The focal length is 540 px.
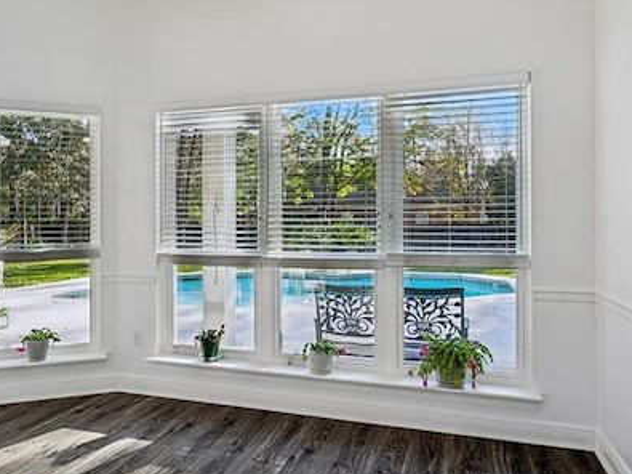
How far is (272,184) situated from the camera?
3675mm

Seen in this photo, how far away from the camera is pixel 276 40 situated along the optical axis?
141 inches

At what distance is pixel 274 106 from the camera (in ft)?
11.9

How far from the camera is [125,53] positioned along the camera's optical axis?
3847 millimetres

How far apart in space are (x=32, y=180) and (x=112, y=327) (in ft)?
4.00

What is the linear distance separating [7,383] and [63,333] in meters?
0.48

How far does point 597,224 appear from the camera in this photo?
3066 mm

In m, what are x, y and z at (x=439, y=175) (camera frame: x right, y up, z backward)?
(0.75, 0.38, -3.36)

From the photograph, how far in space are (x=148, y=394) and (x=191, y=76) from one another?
233cm

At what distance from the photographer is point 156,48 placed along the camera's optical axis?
3803 millimetres

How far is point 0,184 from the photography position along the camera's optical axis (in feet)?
11.8

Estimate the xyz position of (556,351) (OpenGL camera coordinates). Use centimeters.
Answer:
(135, -64, -321)

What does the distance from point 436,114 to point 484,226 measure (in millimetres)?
740

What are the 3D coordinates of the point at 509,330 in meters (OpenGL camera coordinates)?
(1.15, -0.56, -3.36)

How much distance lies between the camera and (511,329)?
3.36 metres

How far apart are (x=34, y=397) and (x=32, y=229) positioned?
1.18m

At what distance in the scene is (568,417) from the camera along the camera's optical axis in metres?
3.19

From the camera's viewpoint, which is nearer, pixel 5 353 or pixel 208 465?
pixel 208 465

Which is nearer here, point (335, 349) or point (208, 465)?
point (208, 465)

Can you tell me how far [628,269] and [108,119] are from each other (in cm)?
338
